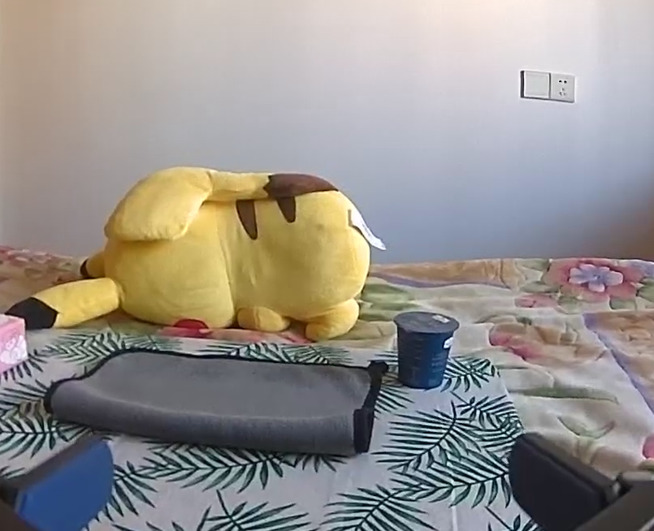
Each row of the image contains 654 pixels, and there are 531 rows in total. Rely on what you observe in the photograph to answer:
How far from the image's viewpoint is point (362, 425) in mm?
461

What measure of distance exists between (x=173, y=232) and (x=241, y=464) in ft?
1.343

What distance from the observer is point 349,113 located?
174.0 centimetres

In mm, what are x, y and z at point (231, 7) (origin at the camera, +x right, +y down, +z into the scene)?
(-286, -787, 1697)

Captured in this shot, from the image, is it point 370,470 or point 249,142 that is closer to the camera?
point 370,470

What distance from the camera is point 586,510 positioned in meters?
0.091

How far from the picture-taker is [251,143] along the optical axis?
1.791m

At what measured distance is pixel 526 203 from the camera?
1736mm

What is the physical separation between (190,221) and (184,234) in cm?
2.1

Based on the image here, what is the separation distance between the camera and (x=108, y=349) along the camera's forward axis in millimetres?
672

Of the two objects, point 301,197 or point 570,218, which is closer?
point 301,197

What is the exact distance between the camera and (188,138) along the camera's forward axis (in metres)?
1.806

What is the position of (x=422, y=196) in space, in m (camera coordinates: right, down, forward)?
(0.284, -0.208, 1.769)

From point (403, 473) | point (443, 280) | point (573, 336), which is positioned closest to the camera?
point (403, 473)

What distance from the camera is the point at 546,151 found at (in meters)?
1.696

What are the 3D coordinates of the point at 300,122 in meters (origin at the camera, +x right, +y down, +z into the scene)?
(-0.079, -0.428, 1.761)

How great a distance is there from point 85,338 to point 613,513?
71.3 centimetres

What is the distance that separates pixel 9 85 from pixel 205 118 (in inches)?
29.38

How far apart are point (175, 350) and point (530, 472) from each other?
1.972ft

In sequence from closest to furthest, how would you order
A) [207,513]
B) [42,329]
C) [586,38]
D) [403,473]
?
[207,513]
[403,473]
[42,329]
[586,38]

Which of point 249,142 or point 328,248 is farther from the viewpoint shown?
point 249,142

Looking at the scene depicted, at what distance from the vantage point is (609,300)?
0.922 m

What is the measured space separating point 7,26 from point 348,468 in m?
1.996
